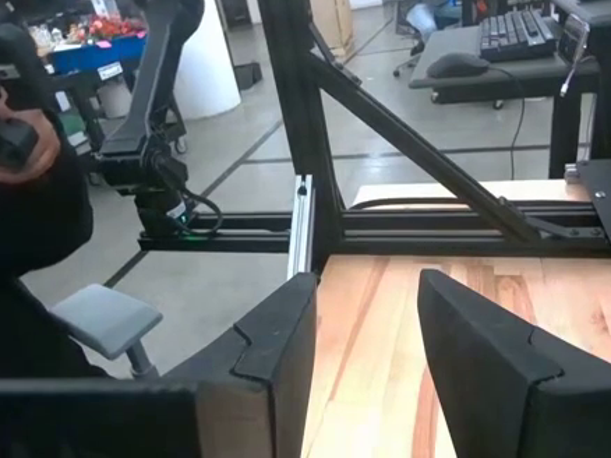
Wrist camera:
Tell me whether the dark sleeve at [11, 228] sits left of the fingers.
Yes
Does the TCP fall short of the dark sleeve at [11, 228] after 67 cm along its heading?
No
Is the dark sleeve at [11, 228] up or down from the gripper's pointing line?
Down
